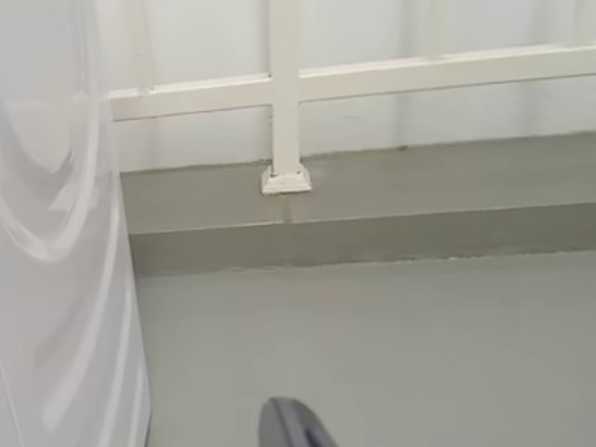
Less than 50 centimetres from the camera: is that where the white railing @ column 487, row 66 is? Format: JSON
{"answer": false}
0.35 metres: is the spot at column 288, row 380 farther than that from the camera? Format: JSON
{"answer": true}
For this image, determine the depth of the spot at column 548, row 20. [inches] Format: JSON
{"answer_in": 46.6}
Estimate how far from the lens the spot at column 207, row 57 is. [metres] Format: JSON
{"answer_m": 1.151}
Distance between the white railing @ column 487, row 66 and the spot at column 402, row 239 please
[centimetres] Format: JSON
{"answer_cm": 25.6}
